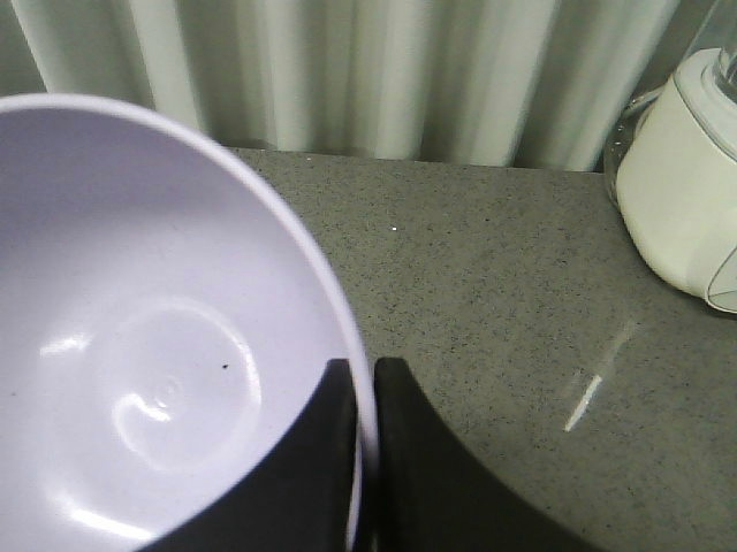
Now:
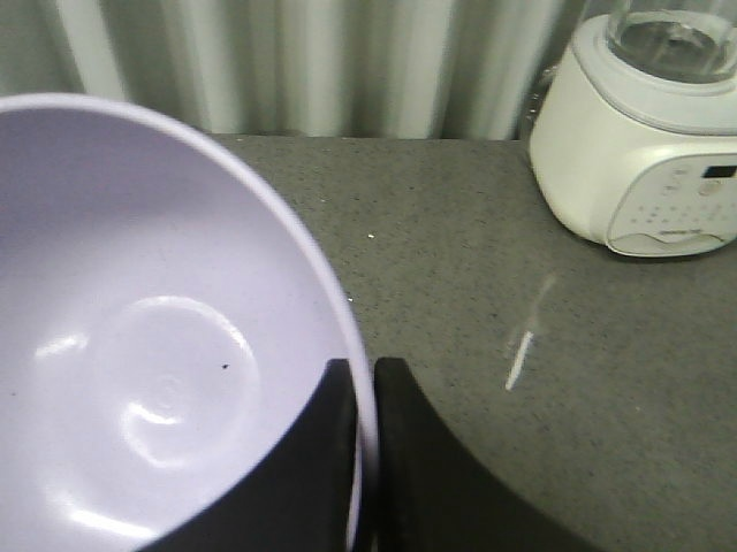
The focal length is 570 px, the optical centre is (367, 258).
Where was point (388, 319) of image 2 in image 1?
[464, 365]
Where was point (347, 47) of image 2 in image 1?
[429, 70]
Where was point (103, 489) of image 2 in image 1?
moved
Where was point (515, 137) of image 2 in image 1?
[598, 169]
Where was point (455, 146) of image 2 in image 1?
[533, 176]
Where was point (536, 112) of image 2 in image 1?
[622, 145]
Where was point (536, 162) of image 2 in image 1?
[625, 201]
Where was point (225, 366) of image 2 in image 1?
moved
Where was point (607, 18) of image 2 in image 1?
[718, 53]
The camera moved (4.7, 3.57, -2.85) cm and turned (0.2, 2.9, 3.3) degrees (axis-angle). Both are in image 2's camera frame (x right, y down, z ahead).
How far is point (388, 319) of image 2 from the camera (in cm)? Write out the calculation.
Same point in image 1: (464, 365)
Lens distortion: small
With the camera's turn undone = (464, 365) rotated by (-0.2, -2.9, -3.3) degrees = (441, 361)
Disparity in x = 441 − 388 = 53 px
Pixels from centre = 441 − 367 = 74 px
Depth = (focal length × move right − pixels from centre × move ahead) ÷ disparity = (570 × 4.7 − 74 × (-2.85)) ÷ 53 = (2679 − (-210.9)) ÷ 53 = 2889.9 ÷ 53 = 54.5 cm
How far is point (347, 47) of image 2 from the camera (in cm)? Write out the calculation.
Same point in image 1: (429, 70)
Lens distortion: small
With the camera's turn undone = (429, 70) rotated by (-0.2, -2.9, -3.3) degrees = (389, 70)
Disparity in x = 389 − 347 = 42 px
Pixels from centre = 389 − 367 = 22 px
Depth = (focal length × move right − pixels from centre × move ahead) ÷ disparity = (570 × 4.7 − 22 × (-2.85)) ÷ 42 = (2679 − (-62.7)) ÷ 42 = 2741.7 ÷ 42 = 65.3 cm
